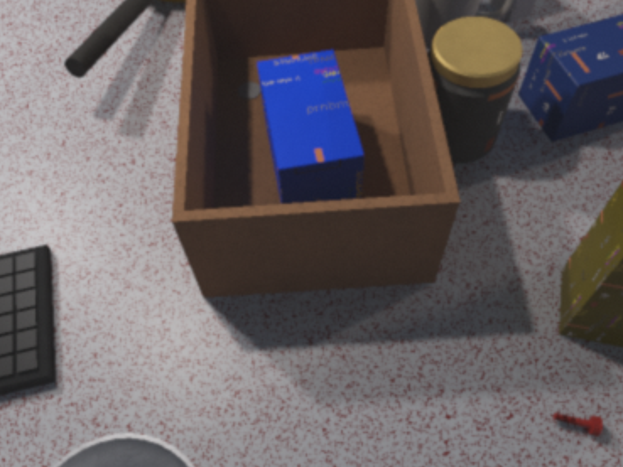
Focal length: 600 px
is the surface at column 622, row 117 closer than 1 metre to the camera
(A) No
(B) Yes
B
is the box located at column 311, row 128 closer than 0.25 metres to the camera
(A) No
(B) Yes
A
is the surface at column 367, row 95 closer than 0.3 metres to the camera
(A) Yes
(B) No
B
